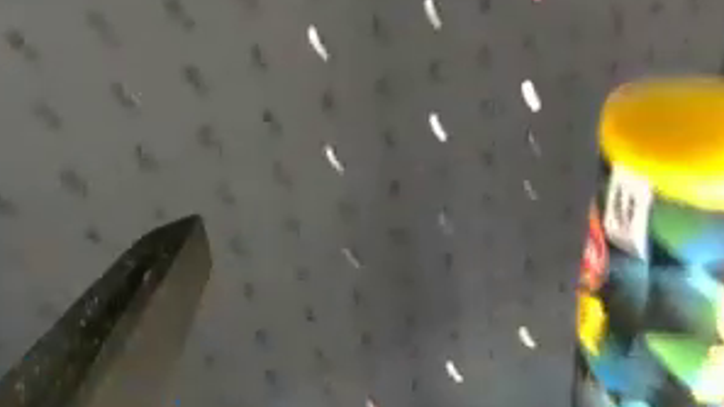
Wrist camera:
Operator: i need the depth for pixel (420, 210)
Robot: Around 0.352 m
Operator: For my depth test, please say which of pixel (408, 242) and pixel (203, 110) is the farther object.
Robot: Pixel (408, 242)
Operator: Going by depth from the camera, is pixel (32, 59) the nearer one relative to pixel (335, 35)?
Robot: Yep
Operator: Find the depth of pixel (369, 57).
Robot: Around 0.304 m
Operator: Estimate the true distance between pixel (369, 57) and pixel (420, 210).
Robot: Around 0.078 m
Operator: Depth estimate for pixel (396, 208), please.
Robot: Around 0.344 m
